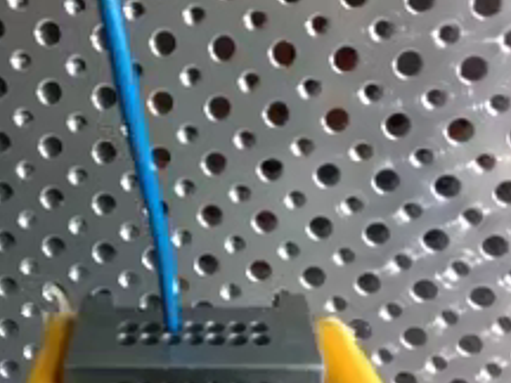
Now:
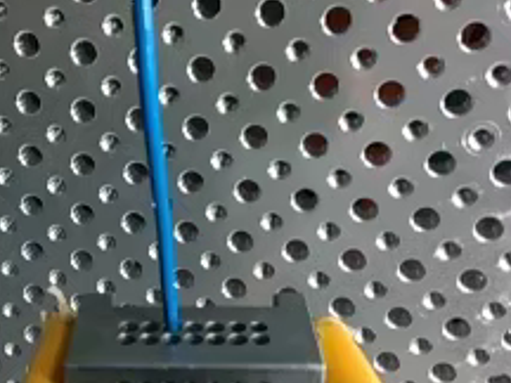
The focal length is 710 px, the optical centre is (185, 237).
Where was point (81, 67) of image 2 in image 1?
[48, 106]
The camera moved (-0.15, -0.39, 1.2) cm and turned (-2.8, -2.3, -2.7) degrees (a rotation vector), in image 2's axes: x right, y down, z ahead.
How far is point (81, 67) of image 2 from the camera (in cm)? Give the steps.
Match in image 1: (48, 106)
Lens distortion: small
With the camera's turn undone = (48, 106) rotated by (2.8, 2.3, 2.7) degrees = (83, 65)
Parallax in x = 83 − 81 = 2 px, too small to triangulate
Estimated depth ≈ 24.0 cm
